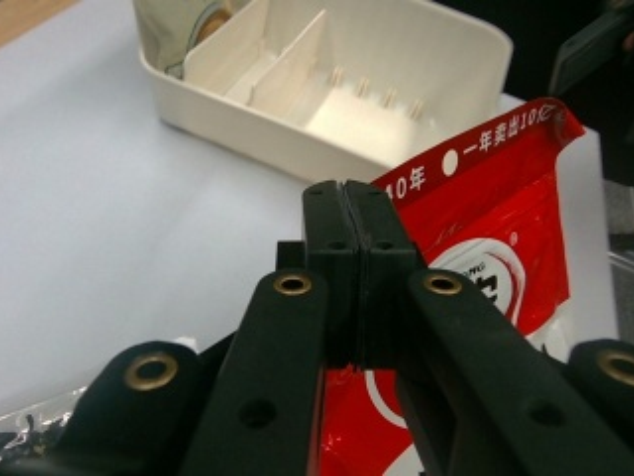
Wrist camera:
More than 0.4 m between the camera and the surface at (28, 153)? Write 1 for yes and 0 for no. 0
is the surface at (139, 36) nearer to camera compared to the surface at (446, 20)
Write 1 for yes and 0 for no. 1
Which is the far one, the surface at (288, 62) or the surface at (529, 280)? Use a full sentence. Comparing how far the surface at (288, 62) and the surface at (529, 280) are from the camera, the farther is the surface at (288, 62).
Which is at less depth: the surface at (30, 413) or the surface at (236, 223)? Use a full sentence. In the comparison between the surface at (30, 413) and the surface at (236, 223), the closer to the camera is the surface at (30, 413).
I'd like to know the distance between the surface at (236, 223) and the surface at (139, 36). Use a full sentence. Taking depth into account, the surface at (236, 223) and the surface at (139, 36) are 0.13 m apart.
